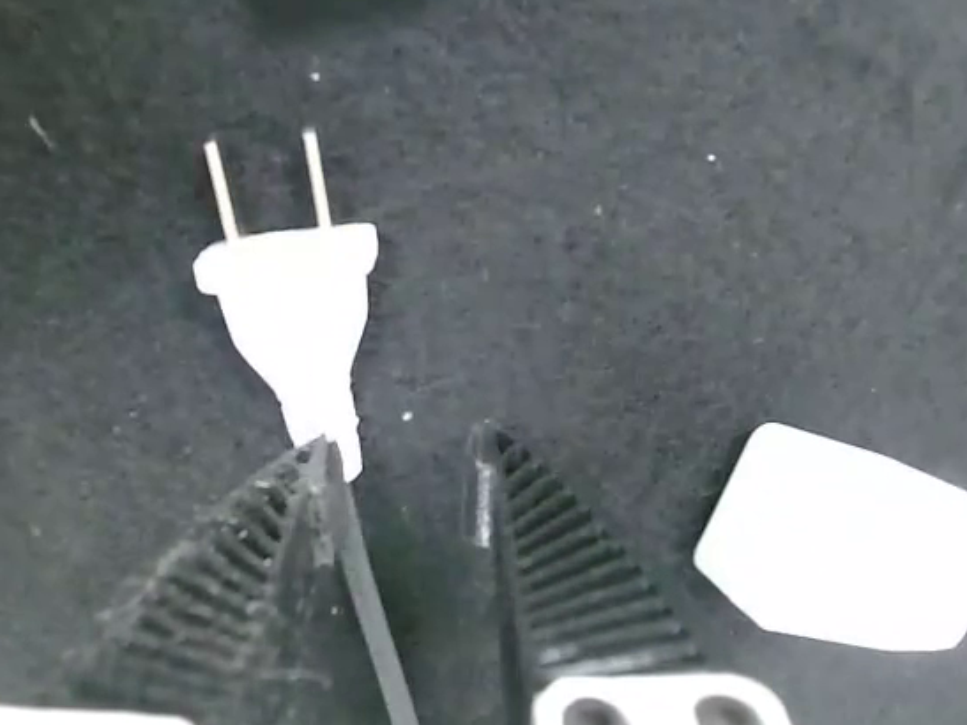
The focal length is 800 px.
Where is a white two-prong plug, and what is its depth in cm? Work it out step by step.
Location: (290, 287)
Edges: (216, 296), (366, 307)
Size in the image = sqrt((366 - 216)^2 + (307 - 296)^2) = 150 px
Real size ≈ 2.2 cm
Depth = focal length * real size / size in the image = 800 * 2.2 / 150 = 11.7 cm
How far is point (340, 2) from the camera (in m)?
0.109
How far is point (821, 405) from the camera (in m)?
0.142
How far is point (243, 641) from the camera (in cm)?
8.7
